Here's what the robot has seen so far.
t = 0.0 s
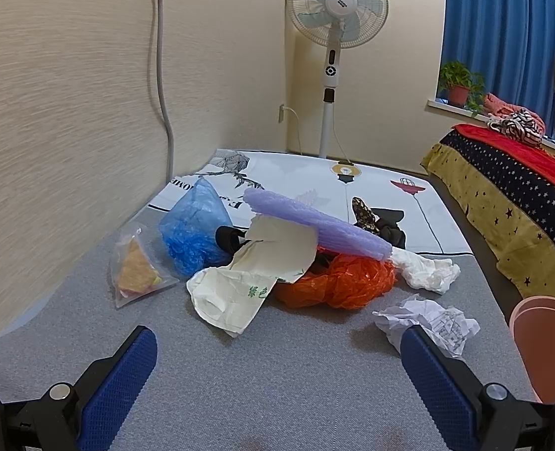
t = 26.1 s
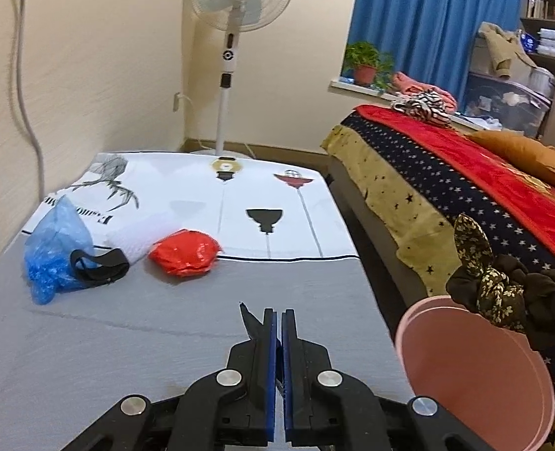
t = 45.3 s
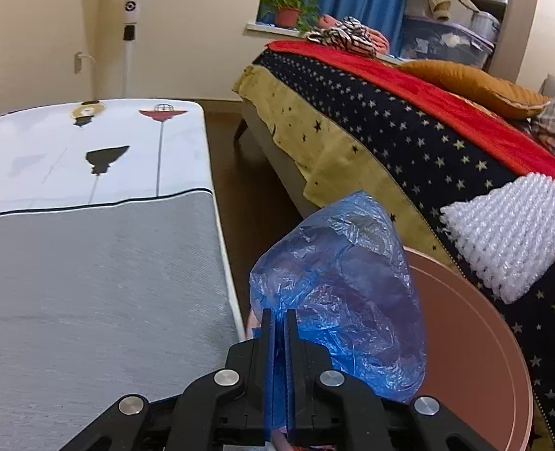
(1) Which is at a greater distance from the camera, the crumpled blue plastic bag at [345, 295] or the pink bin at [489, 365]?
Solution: The pink bin
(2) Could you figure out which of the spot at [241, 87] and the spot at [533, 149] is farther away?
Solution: The spot at [241, 87]
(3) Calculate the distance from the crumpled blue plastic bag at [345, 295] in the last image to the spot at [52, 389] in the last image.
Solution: Approx. 6.3 in
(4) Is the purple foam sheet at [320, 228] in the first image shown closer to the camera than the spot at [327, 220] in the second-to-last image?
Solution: Yes
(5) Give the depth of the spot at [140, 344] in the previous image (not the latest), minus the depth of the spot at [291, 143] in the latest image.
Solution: -16.8 in
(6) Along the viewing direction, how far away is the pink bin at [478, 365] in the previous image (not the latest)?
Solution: Approx. 13.7 in
